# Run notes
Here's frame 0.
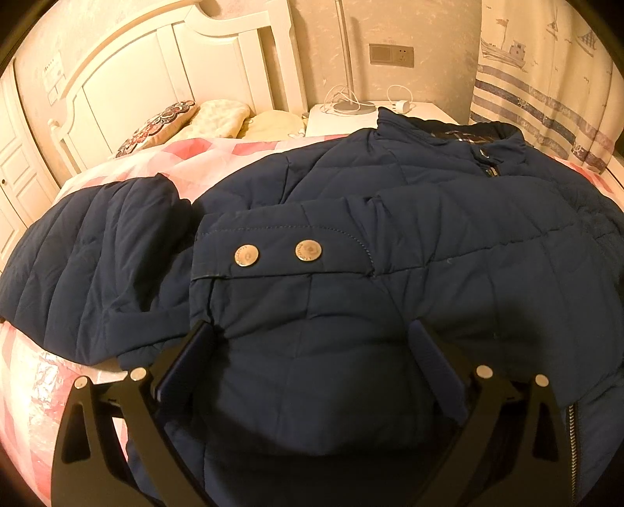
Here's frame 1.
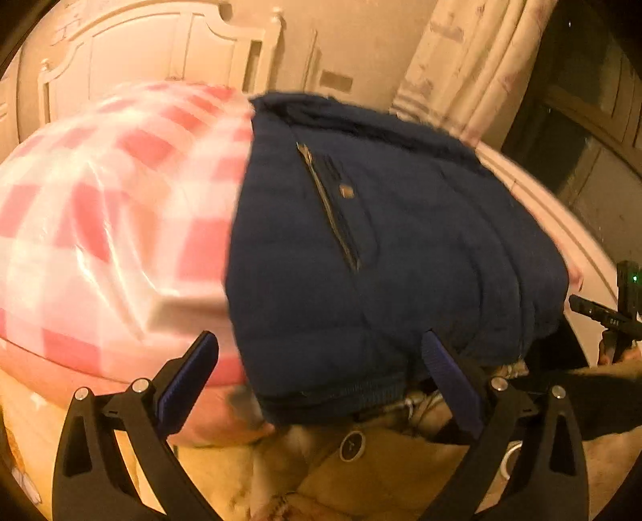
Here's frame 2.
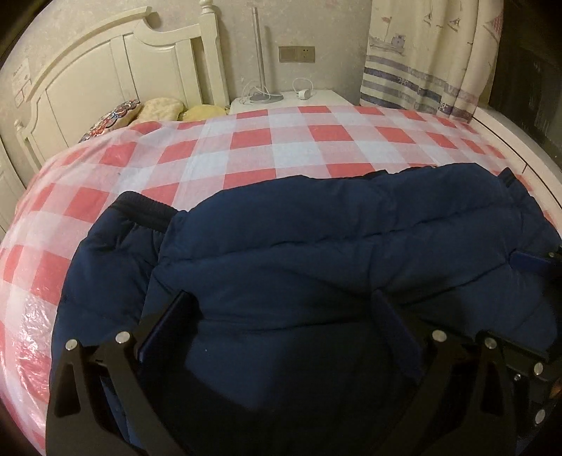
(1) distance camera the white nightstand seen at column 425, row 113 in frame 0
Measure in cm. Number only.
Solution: 64.5
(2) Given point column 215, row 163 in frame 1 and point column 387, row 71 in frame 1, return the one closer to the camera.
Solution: point column 215, row 163 in frame 1
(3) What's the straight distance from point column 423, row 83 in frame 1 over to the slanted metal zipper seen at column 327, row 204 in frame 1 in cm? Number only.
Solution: 108.1
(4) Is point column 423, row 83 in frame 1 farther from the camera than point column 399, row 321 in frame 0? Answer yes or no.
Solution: yes
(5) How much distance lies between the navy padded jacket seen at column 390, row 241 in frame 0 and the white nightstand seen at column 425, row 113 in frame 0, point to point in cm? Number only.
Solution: 79.4
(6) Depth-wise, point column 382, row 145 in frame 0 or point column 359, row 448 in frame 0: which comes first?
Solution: point column 359, row 448 in frame 0
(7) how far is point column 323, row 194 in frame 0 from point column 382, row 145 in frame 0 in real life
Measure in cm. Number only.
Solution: 8.0
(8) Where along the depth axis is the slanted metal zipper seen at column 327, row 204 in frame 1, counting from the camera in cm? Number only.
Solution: 16.5
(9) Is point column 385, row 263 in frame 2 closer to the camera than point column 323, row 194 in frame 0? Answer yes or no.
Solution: yes
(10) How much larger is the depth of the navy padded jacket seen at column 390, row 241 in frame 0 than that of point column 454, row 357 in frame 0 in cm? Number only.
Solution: 4.6
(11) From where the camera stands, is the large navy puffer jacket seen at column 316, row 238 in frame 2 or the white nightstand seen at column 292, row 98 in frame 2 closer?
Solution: large navy puffer jacket
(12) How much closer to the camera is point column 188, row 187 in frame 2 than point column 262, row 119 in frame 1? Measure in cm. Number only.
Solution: 4.9
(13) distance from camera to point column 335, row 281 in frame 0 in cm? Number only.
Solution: 10.7
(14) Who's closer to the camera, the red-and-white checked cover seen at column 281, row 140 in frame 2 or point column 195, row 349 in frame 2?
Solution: point column 195, row 349 in frame 2
